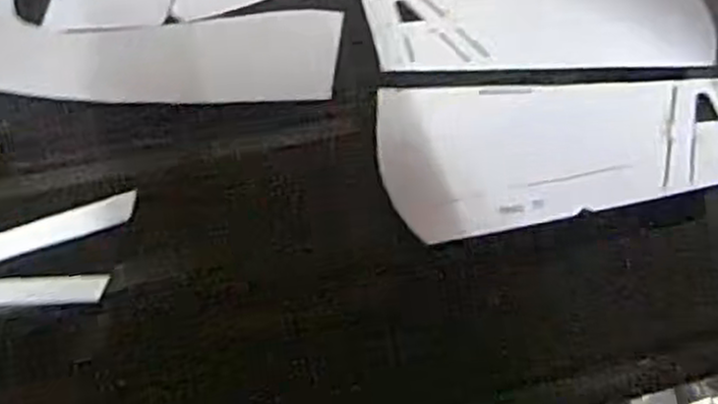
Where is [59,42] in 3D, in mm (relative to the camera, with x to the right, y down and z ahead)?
(-124, -66, 325)

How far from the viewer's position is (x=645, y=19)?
336 millimetres

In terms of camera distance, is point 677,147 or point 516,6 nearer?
point 677,147

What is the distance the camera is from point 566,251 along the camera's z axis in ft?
1.020

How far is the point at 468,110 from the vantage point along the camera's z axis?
0.307 m

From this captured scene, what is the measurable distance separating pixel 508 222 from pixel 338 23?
0.122 m

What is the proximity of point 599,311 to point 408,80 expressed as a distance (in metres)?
0.123

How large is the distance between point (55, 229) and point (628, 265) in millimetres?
221

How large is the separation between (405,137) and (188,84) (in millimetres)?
89

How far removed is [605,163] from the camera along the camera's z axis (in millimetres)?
291

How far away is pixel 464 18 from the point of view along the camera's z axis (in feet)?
1.108

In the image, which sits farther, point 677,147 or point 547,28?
point 547,28

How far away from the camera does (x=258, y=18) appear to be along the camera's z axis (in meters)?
0.339

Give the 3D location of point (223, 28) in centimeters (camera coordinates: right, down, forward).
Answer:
(-5.8, -7.5, 33.4)

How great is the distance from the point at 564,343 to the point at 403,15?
15.7cm

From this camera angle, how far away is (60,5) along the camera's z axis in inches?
13.44

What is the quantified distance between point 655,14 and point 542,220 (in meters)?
0.129

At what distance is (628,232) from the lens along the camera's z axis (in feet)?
1.019

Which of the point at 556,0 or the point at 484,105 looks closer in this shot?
the point at 484,105

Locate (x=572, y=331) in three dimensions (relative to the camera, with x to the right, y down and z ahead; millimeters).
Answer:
(87, 53, 310)

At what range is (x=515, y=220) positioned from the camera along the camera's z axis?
0.274 meters
